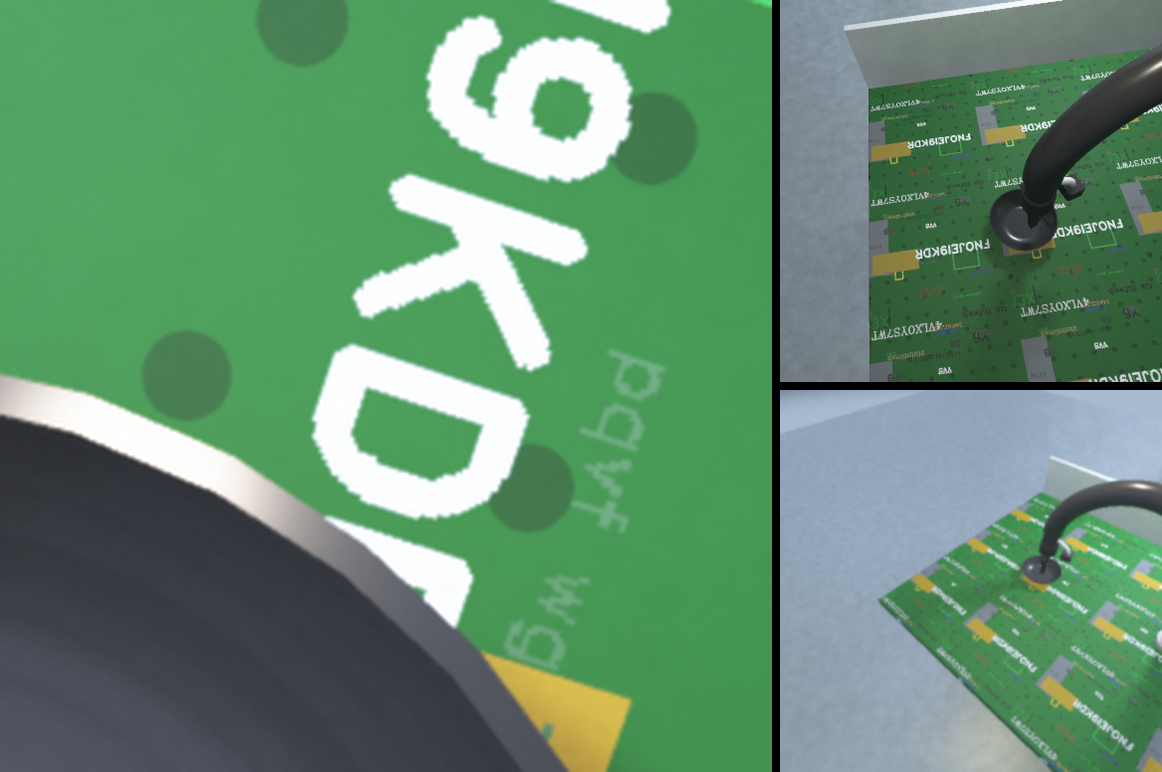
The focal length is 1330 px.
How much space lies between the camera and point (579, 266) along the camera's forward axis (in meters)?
0.141

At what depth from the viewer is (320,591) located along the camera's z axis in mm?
109

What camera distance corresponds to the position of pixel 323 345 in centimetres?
13.7

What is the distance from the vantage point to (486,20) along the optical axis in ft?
0.456
